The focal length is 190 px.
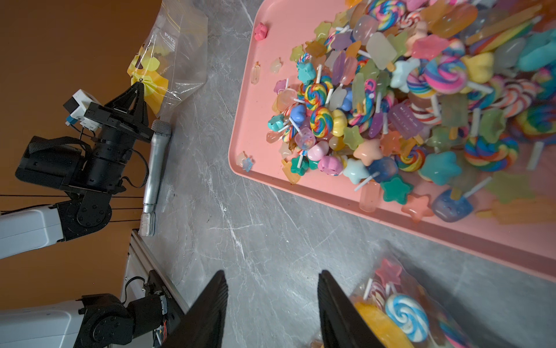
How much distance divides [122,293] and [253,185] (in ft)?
2.262

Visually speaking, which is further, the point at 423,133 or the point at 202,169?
the point at 202,169

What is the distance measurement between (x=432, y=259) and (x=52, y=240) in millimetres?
492

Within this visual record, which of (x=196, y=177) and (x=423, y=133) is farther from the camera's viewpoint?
(x=196, y=177)

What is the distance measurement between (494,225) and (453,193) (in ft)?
0.101

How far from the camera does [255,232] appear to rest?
288mm

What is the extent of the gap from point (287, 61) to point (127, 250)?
0.734 metres

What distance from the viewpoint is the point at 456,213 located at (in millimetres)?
145

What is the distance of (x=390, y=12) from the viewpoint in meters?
0.172

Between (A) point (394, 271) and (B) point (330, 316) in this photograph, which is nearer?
(B) point (330, 316)

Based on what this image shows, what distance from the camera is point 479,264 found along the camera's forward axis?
14.2 cm

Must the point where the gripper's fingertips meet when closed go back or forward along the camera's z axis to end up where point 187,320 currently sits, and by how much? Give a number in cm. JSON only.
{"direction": "back", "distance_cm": 2.9}

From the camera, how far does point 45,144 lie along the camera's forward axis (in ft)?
0.975

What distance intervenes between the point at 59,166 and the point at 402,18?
0.490 m

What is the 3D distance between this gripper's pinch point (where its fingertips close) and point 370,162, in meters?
0.133

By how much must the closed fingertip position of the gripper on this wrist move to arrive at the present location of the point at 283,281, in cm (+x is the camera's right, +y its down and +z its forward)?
(1.4, 8.1, 15.3)

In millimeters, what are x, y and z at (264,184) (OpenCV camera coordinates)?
(-11, 21, 287)

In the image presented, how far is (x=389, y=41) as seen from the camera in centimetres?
15.8

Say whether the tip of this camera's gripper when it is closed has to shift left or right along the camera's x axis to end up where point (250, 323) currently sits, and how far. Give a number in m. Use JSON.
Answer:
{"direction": "left", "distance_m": 0.030}

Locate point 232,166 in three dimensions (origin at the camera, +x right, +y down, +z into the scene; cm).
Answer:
(-6.4, -0.4, 31.6)

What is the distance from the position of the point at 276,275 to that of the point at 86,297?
36.0 centimetres

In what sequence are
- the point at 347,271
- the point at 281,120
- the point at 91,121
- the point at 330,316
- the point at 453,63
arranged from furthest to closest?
1. the point at 91,121
2. the point at 281,120
3. the point at 347,271
4. the point at 453,63
5. the point at 330,316

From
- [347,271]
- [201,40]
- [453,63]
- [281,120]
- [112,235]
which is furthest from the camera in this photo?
[112,235]

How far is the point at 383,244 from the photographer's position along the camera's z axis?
7.18 inches

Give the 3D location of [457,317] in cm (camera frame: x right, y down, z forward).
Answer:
(13.9, 10.3, 14.6)

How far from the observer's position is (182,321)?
0.066 meters

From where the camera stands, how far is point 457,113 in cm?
14.1
